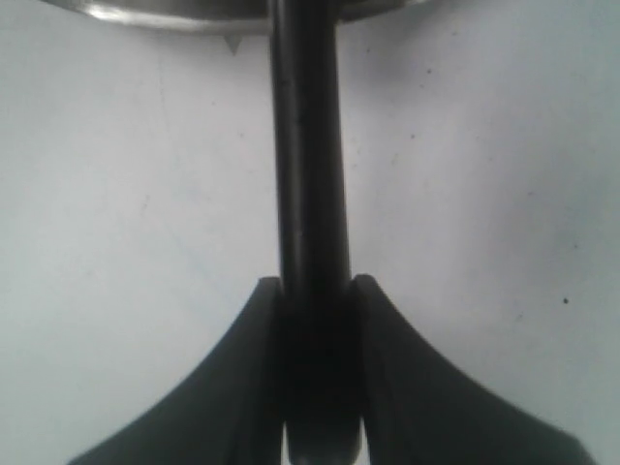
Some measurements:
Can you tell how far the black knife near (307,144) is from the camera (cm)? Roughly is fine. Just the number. 11
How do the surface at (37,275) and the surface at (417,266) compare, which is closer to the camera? surface at (417,266)
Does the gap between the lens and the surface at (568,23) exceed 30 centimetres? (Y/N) N
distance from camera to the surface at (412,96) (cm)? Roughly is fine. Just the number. 14
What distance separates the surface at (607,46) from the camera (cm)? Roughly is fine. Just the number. 13
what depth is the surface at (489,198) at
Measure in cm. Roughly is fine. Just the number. 14
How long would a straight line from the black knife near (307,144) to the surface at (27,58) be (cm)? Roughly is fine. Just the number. 10
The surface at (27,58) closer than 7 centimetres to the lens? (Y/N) N
